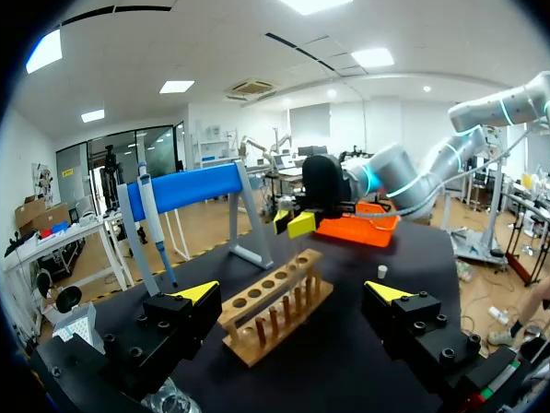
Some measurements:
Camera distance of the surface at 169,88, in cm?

284.0

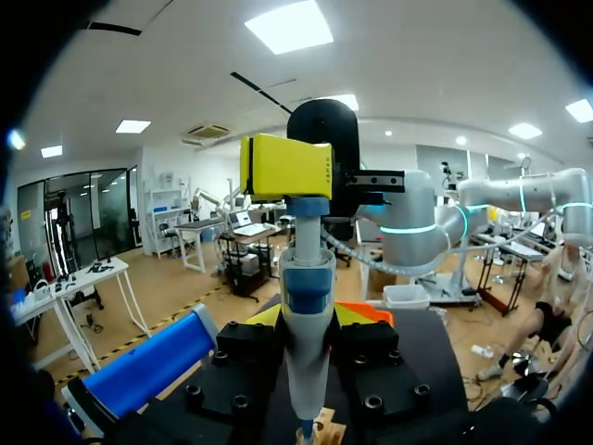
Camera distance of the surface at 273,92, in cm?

219.2

